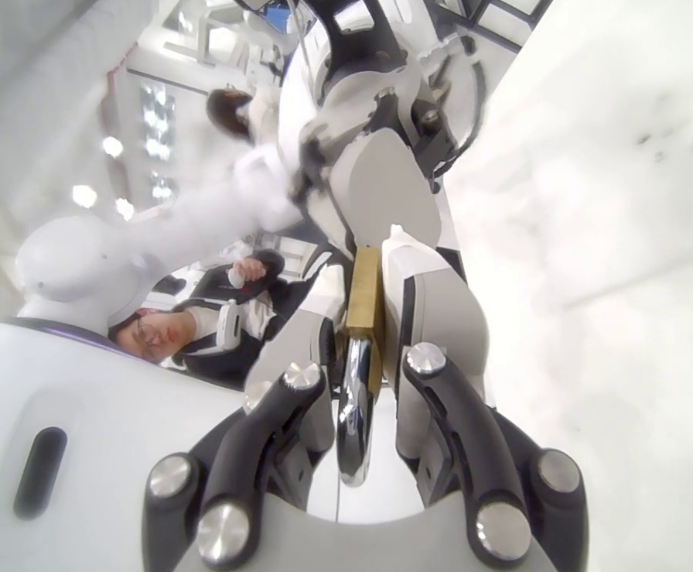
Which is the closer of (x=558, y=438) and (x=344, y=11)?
(x=344, y=11)

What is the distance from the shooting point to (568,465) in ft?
0.223

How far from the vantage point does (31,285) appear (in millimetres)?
429

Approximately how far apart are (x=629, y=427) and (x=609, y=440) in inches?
0.78

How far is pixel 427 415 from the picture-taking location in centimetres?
7.5

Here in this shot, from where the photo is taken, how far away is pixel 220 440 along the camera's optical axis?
81 mm

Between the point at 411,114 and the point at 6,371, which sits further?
the point at 6,371

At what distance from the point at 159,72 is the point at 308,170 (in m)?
5.774

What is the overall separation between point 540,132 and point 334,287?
0.385 m

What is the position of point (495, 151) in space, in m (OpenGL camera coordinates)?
(0.191, 0.173, -0.461)

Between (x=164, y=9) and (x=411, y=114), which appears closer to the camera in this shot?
(x=411, y=114)

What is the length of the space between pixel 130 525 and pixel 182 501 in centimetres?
32.9

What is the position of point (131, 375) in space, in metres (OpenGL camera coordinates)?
(-0.212, -0.088, -0.379)

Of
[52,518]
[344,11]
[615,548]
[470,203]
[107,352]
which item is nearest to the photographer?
[344,11]

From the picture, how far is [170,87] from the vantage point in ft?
15.694

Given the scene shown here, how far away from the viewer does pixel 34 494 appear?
29.0 centimetres

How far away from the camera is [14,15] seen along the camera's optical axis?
3.453 m

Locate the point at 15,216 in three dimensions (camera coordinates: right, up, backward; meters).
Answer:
(-3.218, 0.674, -3.695)

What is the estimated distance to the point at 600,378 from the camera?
0.275 m

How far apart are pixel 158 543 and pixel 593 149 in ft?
1.289

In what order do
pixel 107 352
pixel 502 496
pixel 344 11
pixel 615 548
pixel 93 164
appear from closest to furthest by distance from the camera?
pixel 502 496 → pixel 344 11 → pixel 615 548 → pixel 107 352 → pixel 93 164

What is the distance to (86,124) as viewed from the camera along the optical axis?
14.045ft

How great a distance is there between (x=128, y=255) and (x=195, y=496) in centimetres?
48.4
